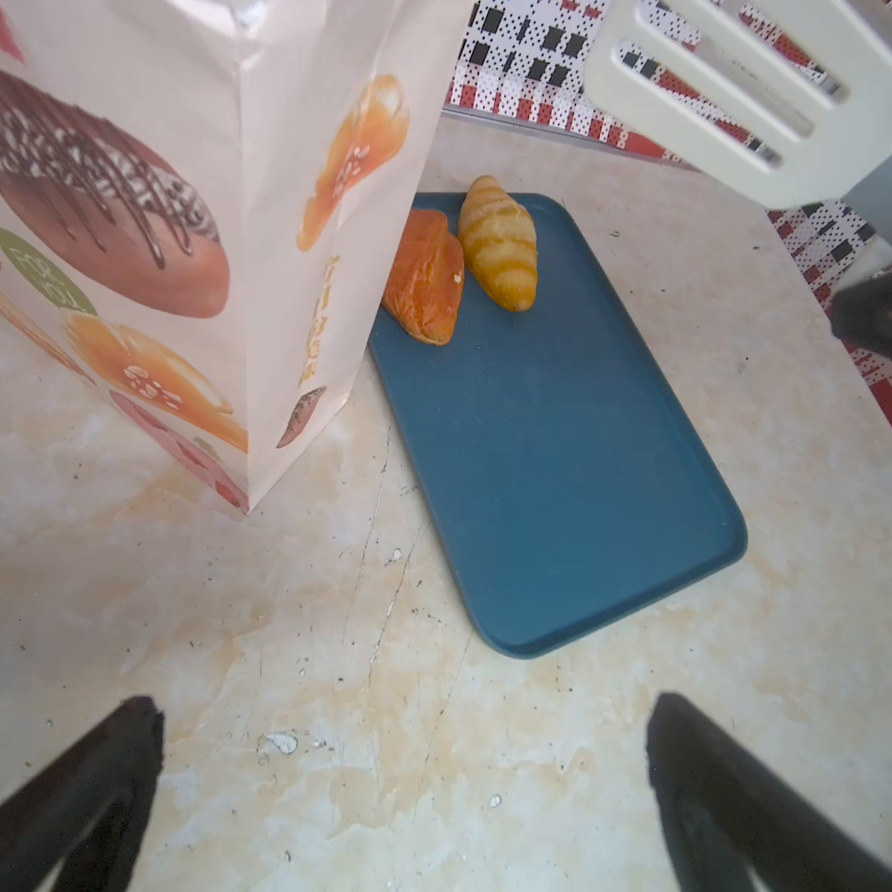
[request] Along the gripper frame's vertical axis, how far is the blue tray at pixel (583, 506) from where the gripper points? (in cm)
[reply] 12.9 cm down
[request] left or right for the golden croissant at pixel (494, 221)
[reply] right
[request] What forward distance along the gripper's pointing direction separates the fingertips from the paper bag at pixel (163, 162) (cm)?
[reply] 6.6 cm
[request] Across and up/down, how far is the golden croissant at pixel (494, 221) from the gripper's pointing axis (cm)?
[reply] 8.2 cm to the right / 5.1 cm up
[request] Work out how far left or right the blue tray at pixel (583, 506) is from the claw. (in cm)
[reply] 14.2 cm to the right
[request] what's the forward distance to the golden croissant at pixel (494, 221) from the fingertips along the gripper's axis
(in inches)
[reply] 15.7 in
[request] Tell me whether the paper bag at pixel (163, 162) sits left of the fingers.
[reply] yes
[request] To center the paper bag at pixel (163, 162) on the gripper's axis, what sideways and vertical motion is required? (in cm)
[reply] 5.3 cm to the left / 8.9 cm up
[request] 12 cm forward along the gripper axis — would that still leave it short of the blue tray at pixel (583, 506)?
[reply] yes
